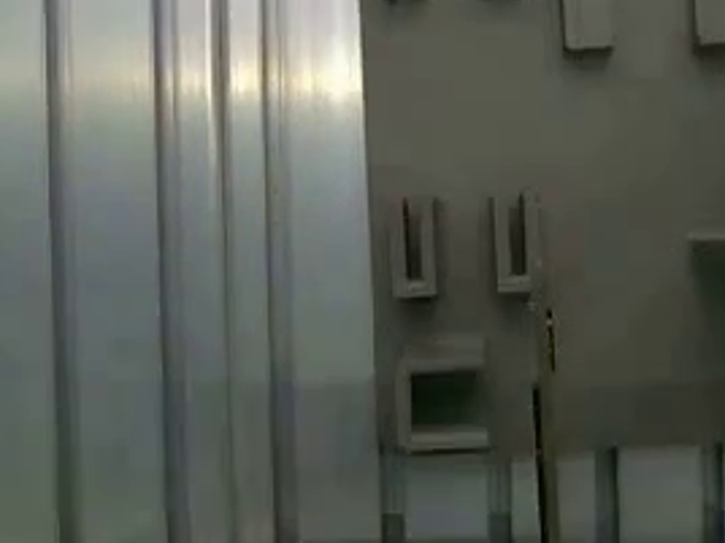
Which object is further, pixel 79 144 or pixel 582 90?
pixel 79 144

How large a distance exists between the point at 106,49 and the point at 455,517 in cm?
21.5

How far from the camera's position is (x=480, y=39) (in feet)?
1.266

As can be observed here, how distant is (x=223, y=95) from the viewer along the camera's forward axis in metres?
0.404

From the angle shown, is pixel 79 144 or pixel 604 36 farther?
pixel 79 144

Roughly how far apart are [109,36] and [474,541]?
9.05 inches

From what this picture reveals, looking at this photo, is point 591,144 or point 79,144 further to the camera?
point 79,144

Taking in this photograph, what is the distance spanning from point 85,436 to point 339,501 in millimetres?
96

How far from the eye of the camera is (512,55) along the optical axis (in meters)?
0.385

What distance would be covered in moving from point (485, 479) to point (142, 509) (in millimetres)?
127

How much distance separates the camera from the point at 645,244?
14.99 inches

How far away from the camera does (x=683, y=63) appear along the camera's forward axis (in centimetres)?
37.8

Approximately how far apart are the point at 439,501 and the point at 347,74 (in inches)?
6.34

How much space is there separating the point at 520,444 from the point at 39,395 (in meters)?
0.177

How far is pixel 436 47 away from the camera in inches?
15.28

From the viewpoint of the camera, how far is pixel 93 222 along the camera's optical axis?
40.8cm

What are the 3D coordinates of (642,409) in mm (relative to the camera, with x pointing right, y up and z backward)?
(102, -50, -383)

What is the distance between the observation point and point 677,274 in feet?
1.246

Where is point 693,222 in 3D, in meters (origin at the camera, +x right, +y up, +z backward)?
(0.121, 0.018, -0.379)

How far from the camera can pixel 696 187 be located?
37.9 cm

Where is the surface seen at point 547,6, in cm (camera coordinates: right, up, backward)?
(6.7, 9.6, -38.3)
